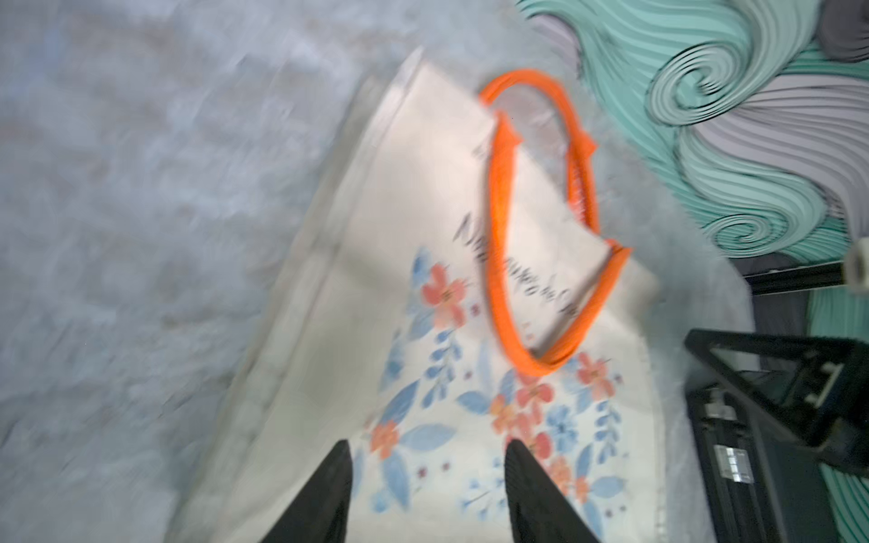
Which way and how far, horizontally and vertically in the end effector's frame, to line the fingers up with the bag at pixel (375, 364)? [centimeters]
left 3.1; down 3.5

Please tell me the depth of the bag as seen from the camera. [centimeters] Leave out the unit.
17.7

